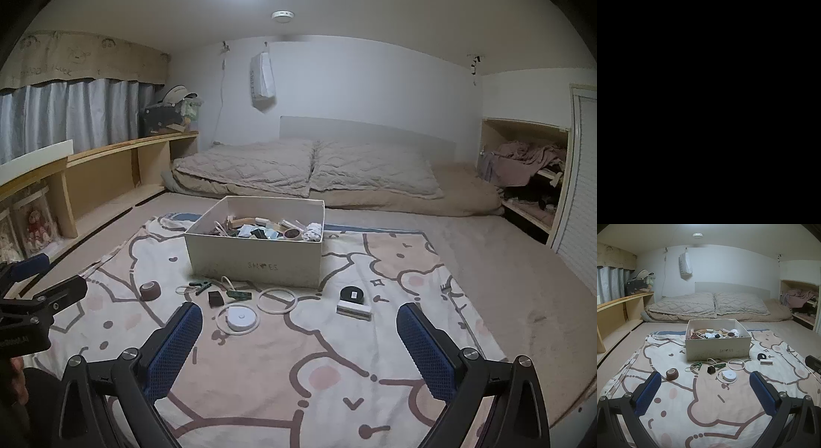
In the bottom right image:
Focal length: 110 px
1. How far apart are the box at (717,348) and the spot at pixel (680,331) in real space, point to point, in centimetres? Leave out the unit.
43.6
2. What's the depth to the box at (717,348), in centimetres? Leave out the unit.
46.2
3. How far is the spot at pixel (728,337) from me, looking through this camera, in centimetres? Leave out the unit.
55.0
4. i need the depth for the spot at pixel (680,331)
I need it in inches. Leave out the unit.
31.4
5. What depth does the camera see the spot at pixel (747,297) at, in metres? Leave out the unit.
1.177
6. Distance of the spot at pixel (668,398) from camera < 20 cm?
no
